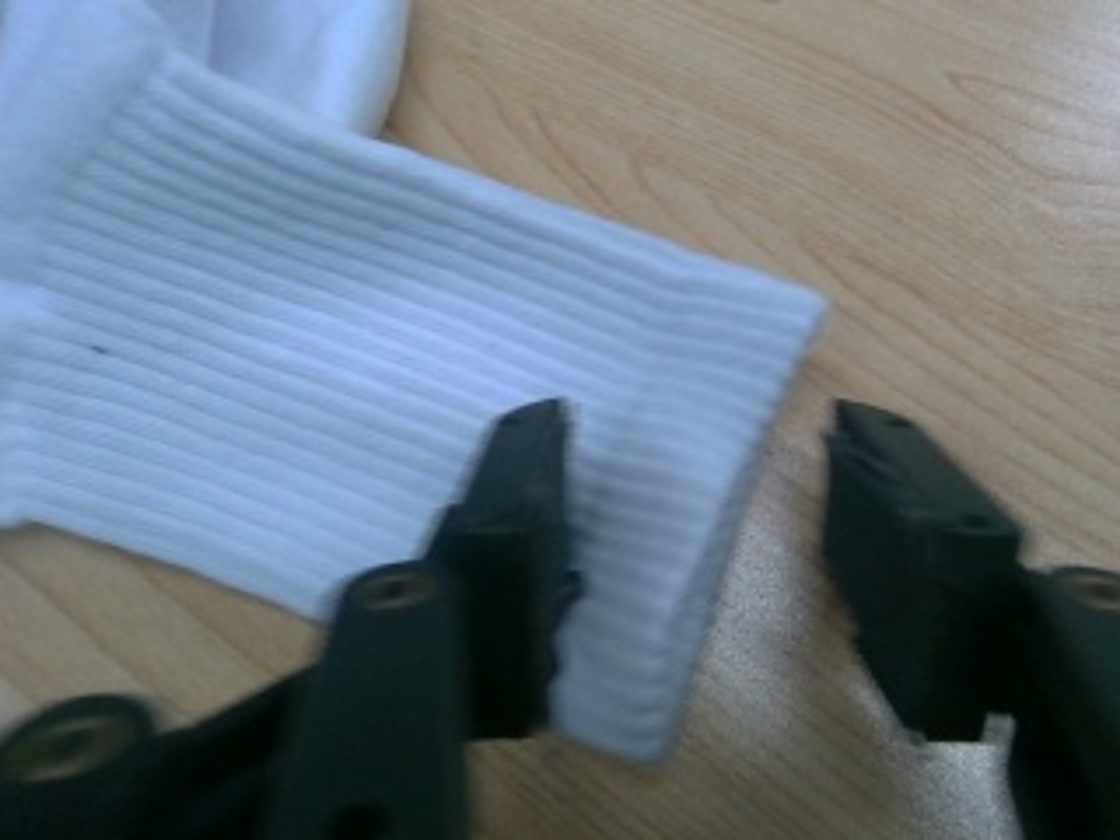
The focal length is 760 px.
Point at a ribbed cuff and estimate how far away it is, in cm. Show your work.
Location: (320, 299)
Edge pixels: (39, 274), (732, 530)
Size in the image = √((732 − 39)² + (530 − 274)²) = 739 px
Physical size ≈ 10.5 cm
Depth = focal length × physical size ÷ size in the image = 760 × 10.5 ÷ 739 = 10.8 cm
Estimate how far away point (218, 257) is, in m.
0.107
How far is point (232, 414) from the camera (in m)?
0.100
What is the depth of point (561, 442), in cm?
9.0
